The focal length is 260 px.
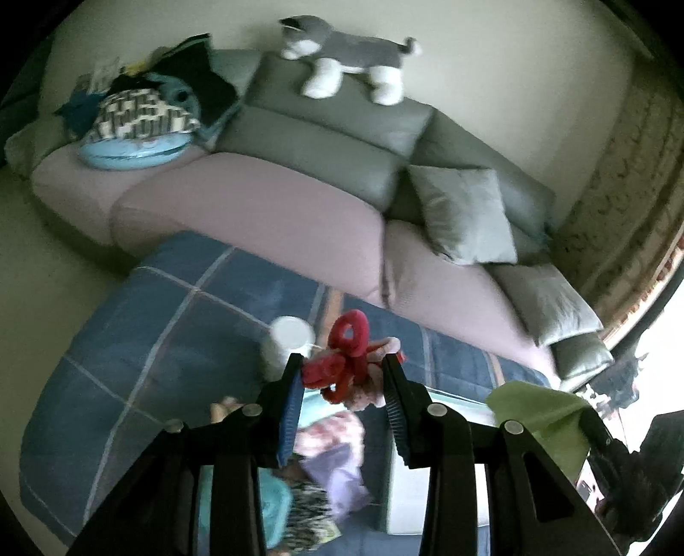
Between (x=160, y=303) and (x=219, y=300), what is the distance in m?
0.097

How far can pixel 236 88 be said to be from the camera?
79.6 cm

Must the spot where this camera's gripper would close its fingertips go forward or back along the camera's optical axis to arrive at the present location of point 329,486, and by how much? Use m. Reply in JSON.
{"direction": "forward", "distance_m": 0.103}

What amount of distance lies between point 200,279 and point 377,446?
379 millimetres

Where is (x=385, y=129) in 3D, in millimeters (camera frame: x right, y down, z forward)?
(179, -651, 879)

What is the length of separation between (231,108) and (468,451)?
1.186 metres

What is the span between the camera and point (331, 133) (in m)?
0.882

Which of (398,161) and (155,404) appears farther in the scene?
(398,161)

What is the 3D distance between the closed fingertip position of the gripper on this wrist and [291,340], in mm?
168

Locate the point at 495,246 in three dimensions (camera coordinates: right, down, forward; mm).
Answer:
(561, -174, 820)

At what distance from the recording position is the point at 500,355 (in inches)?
23.44

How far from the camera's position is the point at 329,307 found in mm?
473

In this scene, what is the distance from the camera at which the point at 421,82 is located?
0.850 meters

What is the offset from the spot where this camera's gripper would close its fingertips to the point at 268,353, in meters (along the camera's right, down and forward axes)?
(-0.085, 0.036, 0.168)

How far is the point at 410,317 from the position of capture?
1.905 ft

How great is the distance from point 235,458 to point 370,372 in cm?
7.1

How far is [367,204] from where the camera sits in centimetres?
93.6

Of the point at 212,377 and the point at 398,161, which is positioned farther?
the point at 398,161

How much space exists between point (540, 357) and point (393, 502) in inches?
28.16

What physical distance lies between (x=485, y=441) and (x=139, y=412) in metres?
0.343

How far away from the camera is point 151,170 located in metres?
0.595

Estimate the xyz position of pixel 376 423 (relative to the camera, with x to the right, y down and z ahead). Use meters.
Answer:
(0.052, 0.187, 0.347)

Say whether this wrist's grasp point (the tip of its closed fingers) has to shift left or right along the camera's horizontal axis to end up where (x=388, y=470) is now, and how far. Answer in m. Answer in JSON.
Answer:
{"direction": "right", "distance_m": 0.065}

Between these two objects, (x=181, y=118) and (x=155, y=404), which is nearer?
(x=155, y=404)

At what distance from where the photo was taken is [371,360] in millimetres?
119

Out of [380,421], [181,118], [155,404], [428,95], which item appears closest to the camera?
[155,404]

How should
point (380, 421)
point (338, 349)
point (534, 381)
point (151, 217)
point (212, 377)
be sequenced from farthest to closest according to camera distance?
point (534, 381)
point (151, 217)
point (380, 421)
point (212, 377)
point (338, 349)
